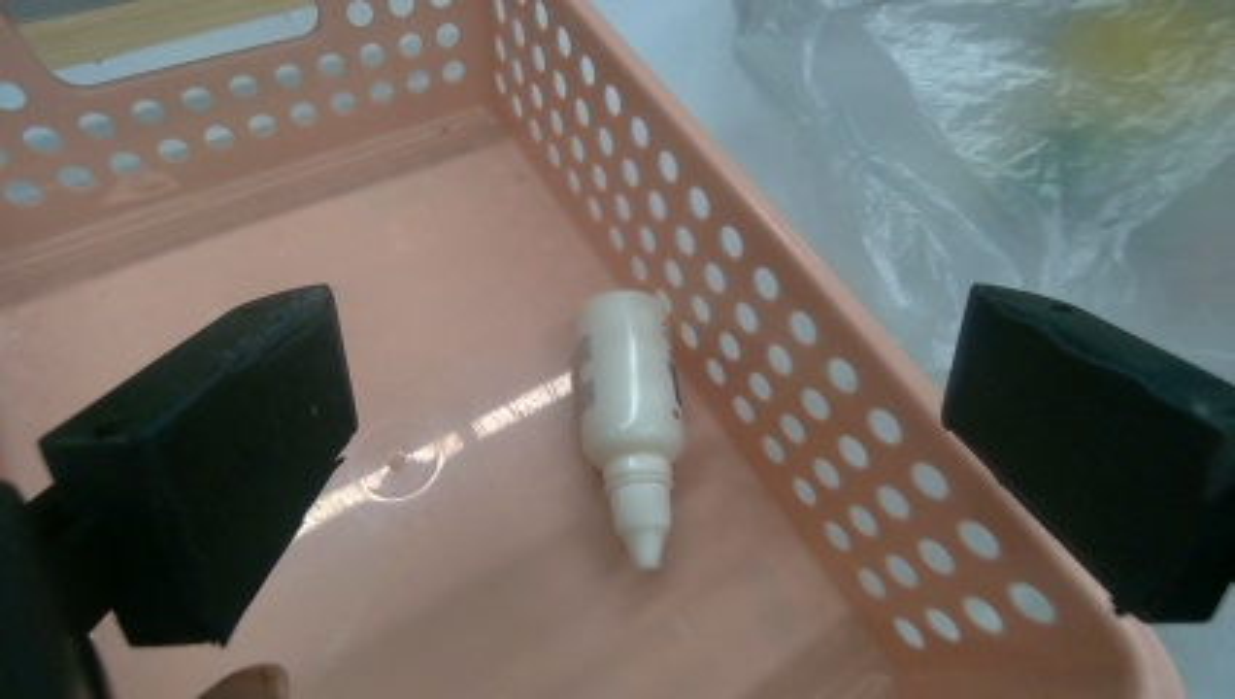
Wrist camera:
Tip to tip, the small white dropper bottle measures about 8.3 cm.
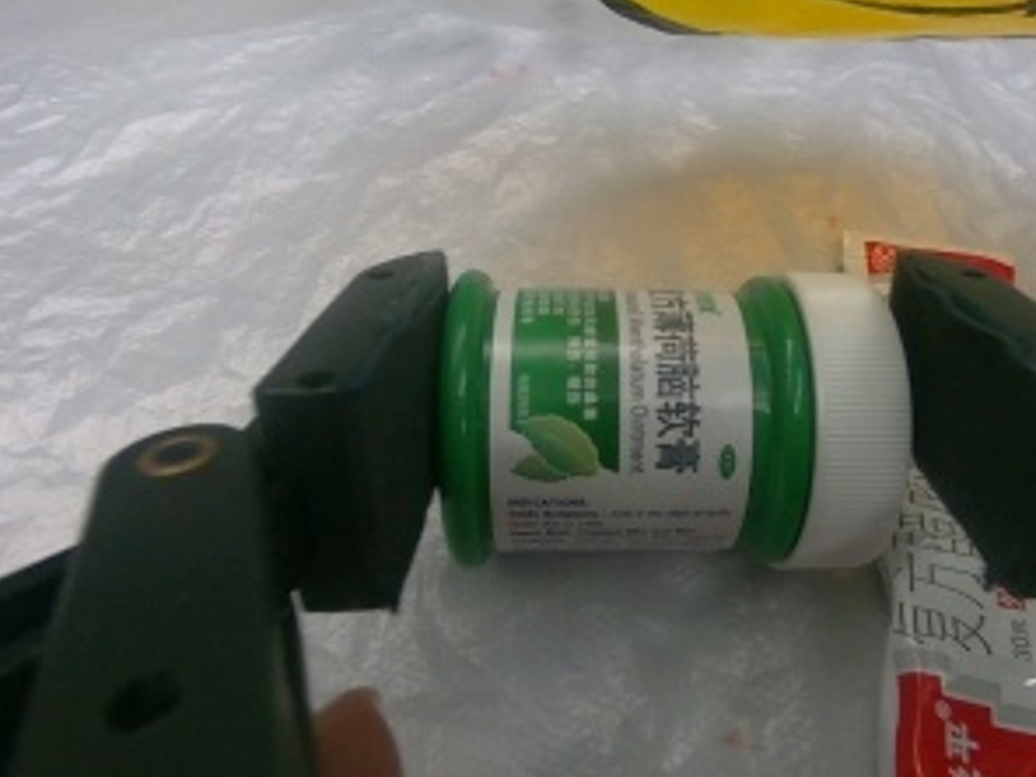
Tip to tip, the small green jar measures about 5.0 cm.
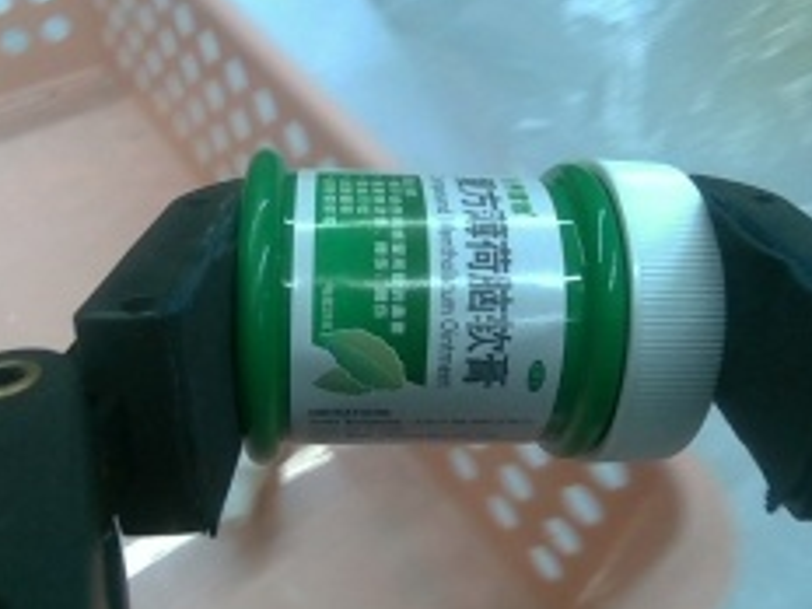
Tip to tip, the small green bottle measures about 5.1 cm.
